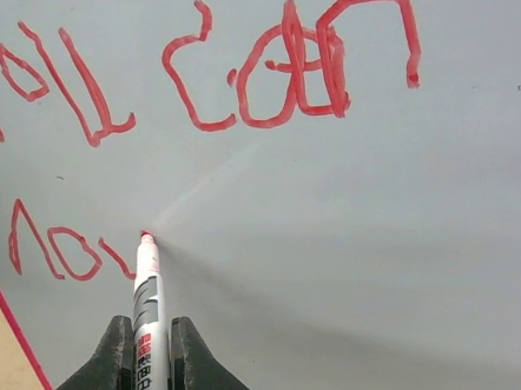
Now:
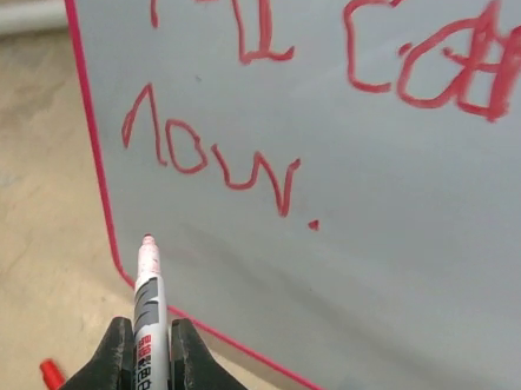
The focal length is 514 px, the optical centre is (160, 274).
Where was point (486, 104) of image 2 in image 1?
[327, 101]
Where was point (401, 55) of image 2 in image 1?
[231, 83]
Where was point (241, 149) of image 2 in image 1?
[125, 233]
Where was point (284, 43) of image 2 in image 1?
[122, 112]
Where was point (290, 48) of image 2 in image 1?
[130, 115]
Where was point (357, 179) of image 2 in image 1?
[246, 223]
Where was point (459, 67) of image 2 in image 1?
[287, 75]
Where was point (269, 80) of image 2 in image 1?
[124, 154]
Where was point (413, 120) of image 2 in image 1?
[270, 143]
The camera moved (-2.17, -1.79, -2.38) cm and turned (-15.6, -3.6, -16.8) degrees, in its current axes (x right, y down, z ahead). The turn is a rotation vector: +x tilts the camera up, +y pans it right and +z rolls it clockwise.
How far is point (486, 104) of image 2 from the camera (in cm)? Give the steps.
Match in image 1: (327, 101)
Lens distortion: small
Without the rotation = (327, 101) rotated by (15.6, 3.6, 16.8) degrees = (461, -6)
Shift in y = -6 - 104 = -110 px
Pixels from centre = -6 - 274 = -280 px
Depth = (focal length * move down - pixels from centre * move ahead) / shift = (514 * (-1.79) - (-280) * (-2.38)) / (-110) = (-920.06 - 666.4) / (-110) = -1586.46 / (-110) = 14.4 cm
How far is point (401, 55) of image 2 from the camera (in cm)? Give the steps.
Match in image 1: (231, 83)
Lens distortion: small
Without the rotation = (231, 83) rotated by (15.6, 3.6, 16.8) degrees = (361, -60)
Shift in y = -60 - 55 = -115 px
Pixels from centre = -60 - 274 = -334 px
Depth = (focal length * move down - pixels from centre * move ahead) / shift = (514 * (-1.79) - (-334) * (-2.38)) / (-115) = (-920.06 - 794.92) / (-115) = -1714.98 / (-115) = 14.9 cm
